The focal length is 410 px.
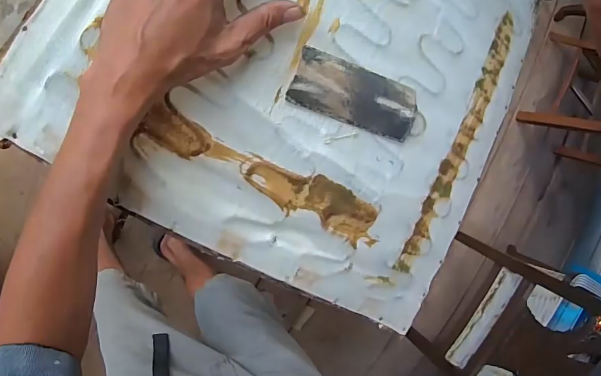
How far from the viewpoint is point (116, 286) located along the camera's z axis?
663 millimetres

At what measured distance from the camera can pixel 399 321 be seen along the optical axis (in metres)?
0.449

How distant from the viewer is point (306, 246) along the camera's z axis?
36.8 centimetres

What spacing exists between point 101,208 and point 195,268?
27.32 inches

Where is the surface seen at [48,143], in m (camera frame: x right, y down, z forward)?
(-0.192, -0.026, 0.271)

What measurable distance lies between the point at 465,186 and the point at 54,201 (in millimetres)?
386

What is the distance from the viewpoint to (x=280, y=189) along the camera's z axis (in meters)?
0.338

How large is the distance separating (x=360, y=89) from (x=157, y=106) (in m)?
0.160

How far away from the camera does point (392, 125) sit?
0.347 m

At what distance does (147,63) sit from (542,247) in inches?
91.88

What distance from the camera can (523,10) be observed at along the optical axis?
15.67 inches

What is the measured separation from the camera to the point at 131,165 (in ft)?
0.967

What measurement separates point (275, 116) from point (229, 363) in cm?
44.1

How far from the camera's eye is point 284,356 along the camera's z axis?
61.6 centimetres

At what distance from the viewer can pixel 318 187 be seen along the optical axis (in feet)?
1.144

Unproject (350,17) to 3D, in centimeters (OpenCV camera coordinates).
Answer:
(4.1, -13.7, 31.3)

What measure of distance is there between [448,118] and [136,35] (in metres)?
0.288

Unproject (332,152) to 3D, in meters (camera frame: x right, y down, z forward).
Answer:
(0.026, -0.029, 0.338)
